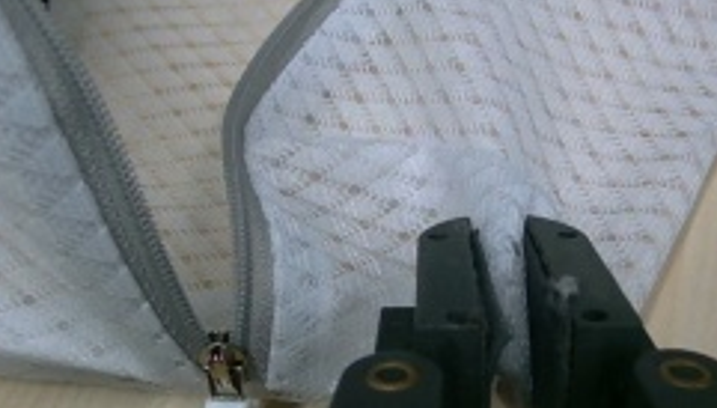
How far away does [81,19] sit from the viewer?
0.536ft

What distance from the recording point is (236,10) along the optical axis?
15.9 centimetres

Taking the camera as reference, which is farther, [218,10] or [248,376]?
[218,10]

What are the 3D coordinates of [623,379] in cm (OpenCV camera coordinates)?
(2.9, 1.9, 6.6)

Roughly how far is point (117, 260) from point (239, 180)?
24 mm

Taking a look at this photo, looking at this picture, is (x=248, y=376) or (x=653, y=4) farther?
(x=653, y=4)

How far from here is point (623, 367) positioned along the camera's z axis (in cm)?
6.8

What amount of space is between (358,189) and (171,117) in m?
0.059

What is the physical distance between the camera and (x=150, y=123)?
0.493ft

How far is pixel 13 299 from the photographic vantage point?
0.371ft

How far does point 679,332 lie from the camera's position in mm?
118

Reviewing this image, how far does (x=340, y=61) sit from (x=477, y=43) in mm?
30

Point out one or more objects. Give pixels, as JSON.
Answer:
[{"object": "mesh", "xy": [501, 263]}]

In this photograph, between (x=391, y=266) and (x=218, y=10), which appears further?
(x=218, y=10)

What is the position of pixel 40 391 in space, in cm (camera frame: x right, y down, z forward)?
(-6.0, 3.6, 13.1)

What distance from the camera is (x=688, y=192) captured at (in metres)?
0.126

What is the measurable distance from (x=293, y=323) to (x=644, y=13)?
4.09 inches

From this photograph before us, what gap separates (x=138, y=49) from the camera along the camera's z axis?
157 millimetres
